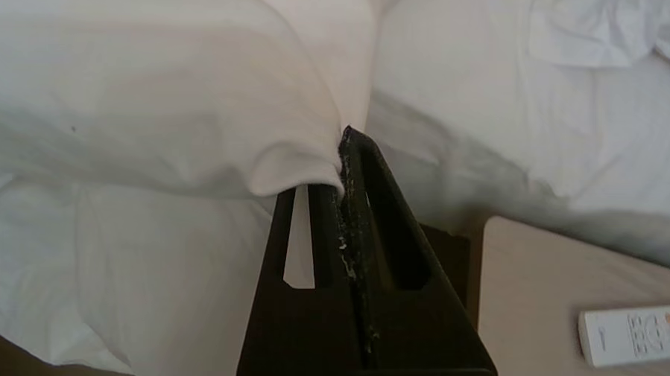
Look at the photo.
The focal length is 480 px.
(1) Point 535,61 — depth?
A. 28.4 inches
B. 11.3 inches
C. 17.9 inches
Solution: C
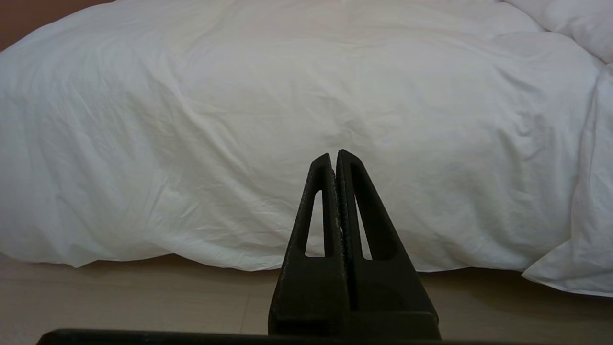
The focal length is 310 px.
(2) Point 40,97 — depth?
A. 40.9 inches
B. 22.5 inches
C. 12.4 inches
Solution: B
